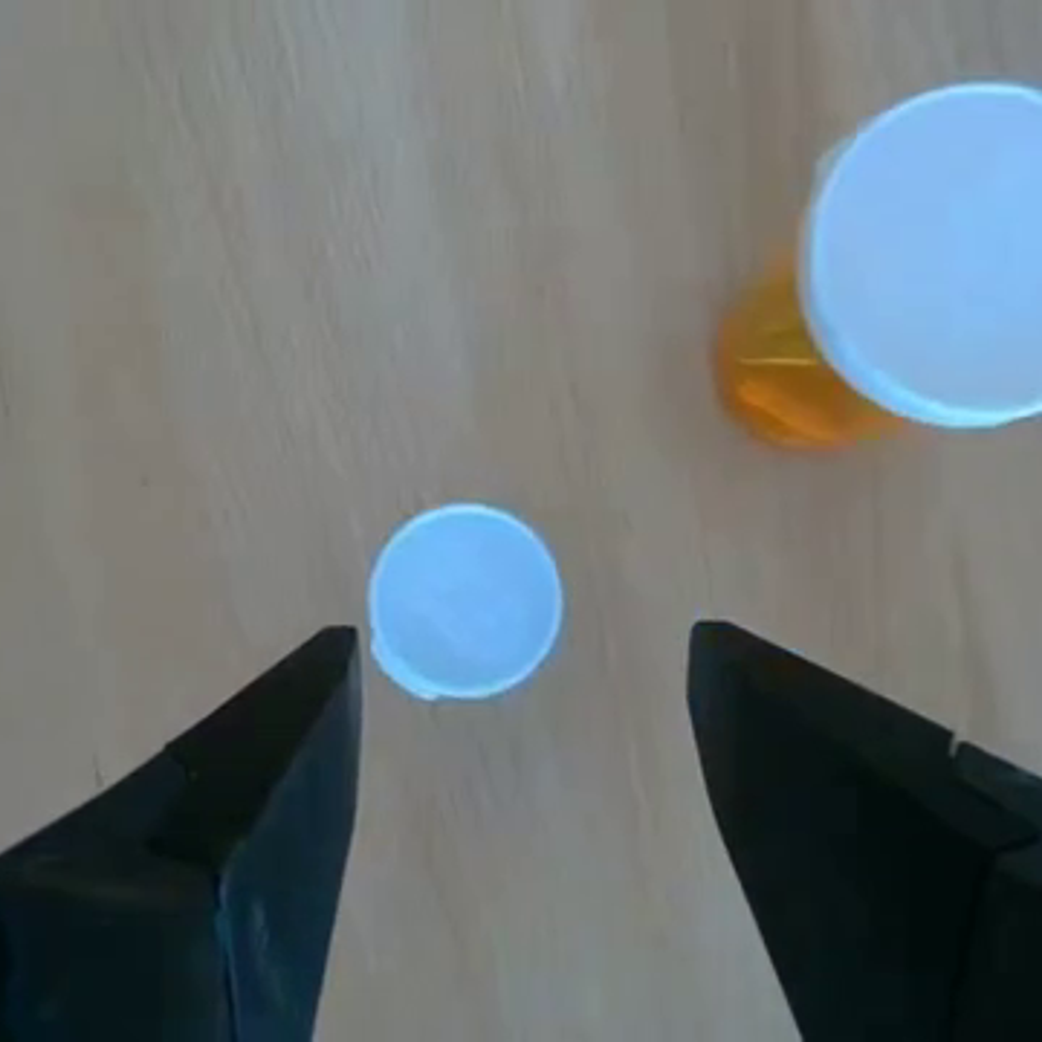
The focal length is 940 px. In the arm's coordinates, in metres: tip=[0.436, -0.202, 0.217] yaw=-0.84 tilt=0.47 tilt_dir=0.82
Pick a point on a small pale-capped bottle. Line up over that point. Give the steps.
Small pale-capped bottle: pixel (464, 603)
Going straight down, the gripper lands at: (517, 668)
Offset right in the picture ≈ -0.008 m
Offset up in the picture ≈ 0.008 m
Picture right, in the arm's axes = (cos(yaw), sin(yaw)) = (cos(-0.84), sin(-0.84)) = (0.667, -0.745)
Picture up, in the arm's axes = (-sin(yaw), cos(yaw)) = (0.745, 0.667)
Move = offset right · picture right + offset up · picture up = -0.008 · (0.667, -0.745) + 0.008 · (0.745, 0.667) = (0.001, 0.011) m
Target = tip + move = (0.436, -0.202) + (0.001, 0.011) = (0.437, -0.191) m
Distance to move = √(0.001² + 0.011²) = 0.011 m
Already lined up (within 0.02 m)? 0.011 < 0.02, so yes
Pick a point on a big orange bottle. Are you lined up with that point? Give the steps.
Big orange bottle: pixel (976, 267)
Going straight down, the gripper lands at: (517, 668)
Offset right in the picture ≈ 0.057 m
Offset up in the picture ≈ 0.050 m
Picture right, in the arm's axes = (cos(yaw), sin(yaw)) = (cos(-0.84), sin(-0.84)) = (0.667, -0.745)
Picture up, in the arm's axes = (-sin(yaw), cos(yaw)) = (0.745, 0.667)
Move = offset right · picture right + offset up · picture up = 0.057 · (0.667, -0.745) + 0.050 · (0.745, 0.667) = (0.075, -0.009) m
Target = tip + move = (0.436, -0.202) + (0.075, -0.009) = (0.511, -0.211) m
Distance to move = √(0.075² + (-0.009)²) = 0.076 m
Lined up (within 0.02 m)? 0.076 ≥ 0.02, so no
